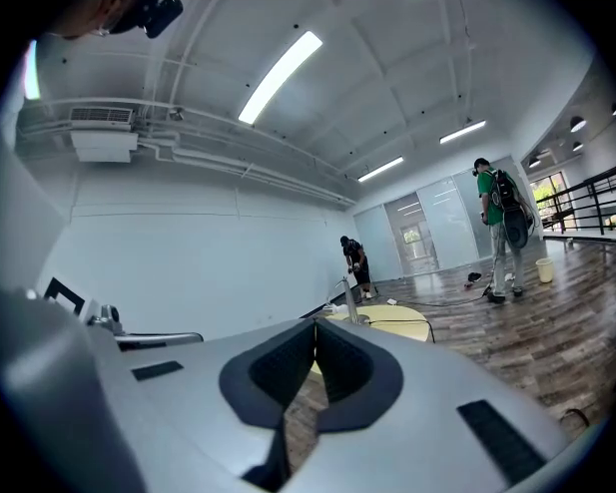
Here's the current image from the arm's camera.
Along the viewing direction, how far away is the spot at pixel (425, 298) in meters? No need to be exact.

2.1 m

Along the viewing direction, how far away is the spot at pixel (227, 177) in meters? No need to be exact.

2.5 m

Along the viewing direction, how far away is the spot at pixel (310, 193) in meters? No need to be exact.

3.6 m

Along the viewing direction, how far away is the spot at pixel (441, 243) in meters? No need to be exact.

3.3 m

Along the viewing direction, how far away is the spot at pixel (287, 289) in meters? No need to be exact.

2.8 m

Along the viewing direction, how far away is the spot at pixel (450, 262) in meters? No need to be exact.

3.2 m

